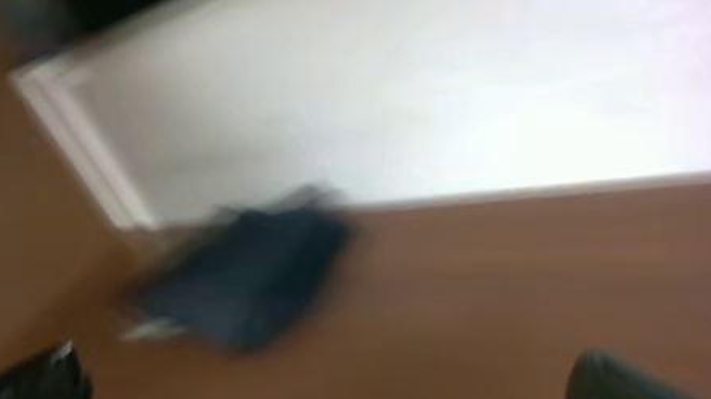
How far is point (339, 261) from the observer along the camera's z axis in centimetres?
71.9

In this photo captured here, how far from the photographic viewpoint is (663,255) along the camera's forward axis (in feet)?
1.70

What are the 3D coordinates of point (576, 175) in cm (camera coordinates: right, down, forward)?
(27.4, -3.0, 66.1)

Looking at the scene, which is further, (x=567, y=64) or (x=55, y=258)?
(x=55, y=258)

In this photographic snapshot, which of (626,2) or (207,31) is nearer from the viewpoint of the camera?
(626,2)

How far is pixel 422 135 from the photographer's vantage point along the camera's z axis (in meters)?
0.71

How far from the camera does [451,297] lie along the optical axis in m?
0.58

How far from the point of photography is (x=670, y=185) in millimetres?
597

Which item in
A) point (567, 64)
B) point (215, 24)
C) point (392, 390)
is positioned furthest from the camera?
point (215, 24)

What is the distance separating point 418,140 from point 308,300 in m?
0.26

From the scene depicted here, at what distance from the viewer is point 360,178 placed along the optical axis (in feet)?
2.63

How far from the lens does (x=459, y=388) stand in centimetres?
47.6

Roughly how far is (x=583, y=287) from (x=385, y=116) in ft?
1.10

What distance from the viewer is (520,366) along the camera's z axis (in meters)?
0.47

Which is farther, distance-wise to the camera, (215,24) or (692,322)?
(215,24)

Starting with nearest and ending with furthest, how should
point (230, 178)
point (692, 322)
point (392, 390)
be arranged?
point (692, 322) → point (392, 390) → point (230, 178)

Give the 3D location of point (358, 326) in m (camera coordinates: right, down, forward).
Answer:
(0.003, 0.143, 0.595)

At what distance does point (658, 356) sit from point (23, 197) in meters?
1.01

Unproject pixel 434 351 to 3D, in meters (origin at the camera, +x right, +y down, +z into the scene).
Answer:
(0.076, 0.150, 0.522)

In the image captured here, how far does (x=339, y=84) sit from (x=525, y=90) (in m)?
0.24

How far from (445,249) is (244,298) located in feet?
0.84

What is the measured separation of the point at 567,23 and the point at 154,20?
1.925ft

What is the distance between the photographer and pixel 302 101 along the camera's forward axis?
761 mm
